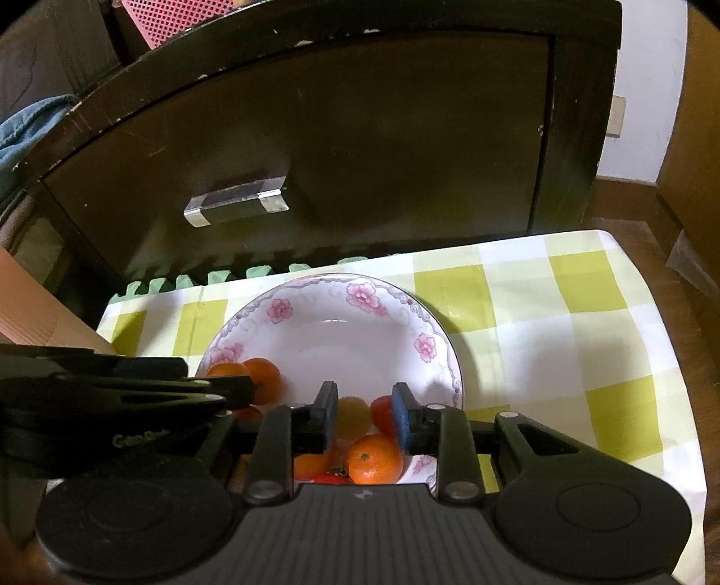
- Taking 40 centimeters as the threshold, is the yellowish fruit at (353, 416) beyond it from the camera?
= Nope
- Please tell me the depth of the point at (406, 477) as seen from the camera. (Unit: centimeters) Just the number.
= 17.6
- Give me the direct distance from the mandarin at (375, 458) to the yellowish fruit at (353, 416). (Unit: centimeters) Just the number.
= 3.1
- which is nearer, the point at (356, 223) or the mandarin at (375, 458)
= mandarin at (375, 458)
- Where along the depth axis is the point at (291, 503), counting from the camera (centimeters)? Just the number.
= 5.3
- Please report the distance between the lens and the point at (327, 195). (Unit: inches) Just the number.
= 9.5
